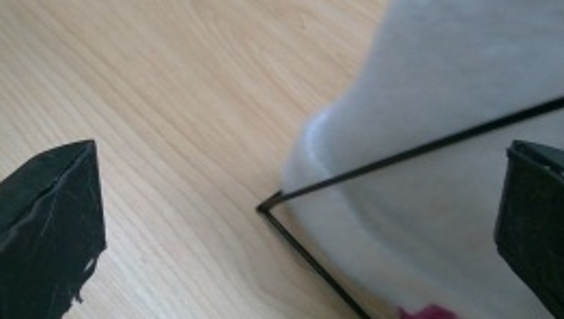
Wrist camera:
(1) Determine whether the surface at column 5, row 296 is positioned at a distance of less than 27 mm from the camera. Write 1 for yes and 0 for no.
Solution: 0
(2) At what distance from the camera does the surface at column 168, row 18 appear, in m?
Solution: The depth is 0.363 m.
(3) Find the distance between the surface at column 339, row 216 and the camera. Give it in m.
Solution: Somewhere near 0.217 m.
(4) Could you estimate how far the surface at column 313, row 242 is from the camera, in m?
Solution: 0.266 m, roughly.
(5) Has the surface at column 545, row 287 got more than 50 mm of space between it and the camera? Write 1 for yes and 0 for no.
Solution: 1
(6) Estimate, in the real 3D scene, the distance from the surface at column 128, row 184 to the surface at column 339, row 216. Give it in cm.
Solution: Roughly 12.6 cm.
